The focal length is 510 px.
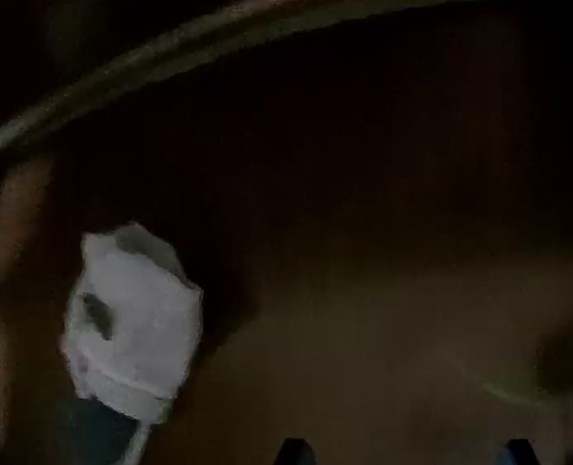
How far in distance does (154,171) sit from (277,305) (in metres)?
0.083

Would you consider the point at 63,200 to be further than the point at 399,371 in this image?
Yes

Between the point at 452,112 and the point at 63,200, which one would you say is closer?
the point at 452,112

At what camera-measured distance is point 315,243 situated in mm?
162

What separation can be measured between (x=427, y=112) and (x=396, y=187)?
2.7 centimetres

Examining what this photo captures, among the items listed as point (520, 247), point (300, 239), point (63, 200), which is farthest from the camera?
point (63, 200)

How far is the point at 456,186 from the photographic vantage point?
14.3cm

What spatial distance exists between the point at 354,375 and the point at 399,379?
0.014 metres

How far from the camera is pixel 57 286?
0.745ft

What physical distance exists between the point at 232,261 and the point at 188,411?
0.056 metres

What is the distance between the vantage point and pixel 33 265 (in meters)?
0.242

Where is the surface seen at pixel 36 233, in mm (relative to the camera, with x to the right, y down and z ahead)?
(-133, -5, 245)

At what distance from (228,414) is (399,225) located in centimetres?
8.6

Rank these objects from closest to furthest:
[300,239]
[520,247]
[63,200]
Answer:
[520,247] → [300,239] → [63,200]

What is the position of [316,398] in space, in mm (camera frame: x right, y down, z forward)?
(8, 51, 150)

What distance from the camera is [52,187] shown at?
0.245 meters

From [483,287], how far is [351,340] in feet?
0.140

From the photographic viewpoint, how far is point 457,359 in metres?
0.132

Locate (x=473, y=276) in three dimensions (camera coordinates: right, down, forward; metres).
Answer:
(0.052, 0.012, 0.135)

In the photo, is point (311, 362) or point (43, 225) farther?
point (43, 225)

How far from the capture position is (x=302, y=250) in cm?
16.4

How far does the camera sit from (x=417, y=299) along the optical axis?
14.2cm

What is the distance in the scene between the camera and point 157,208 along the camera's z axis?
20.1cm
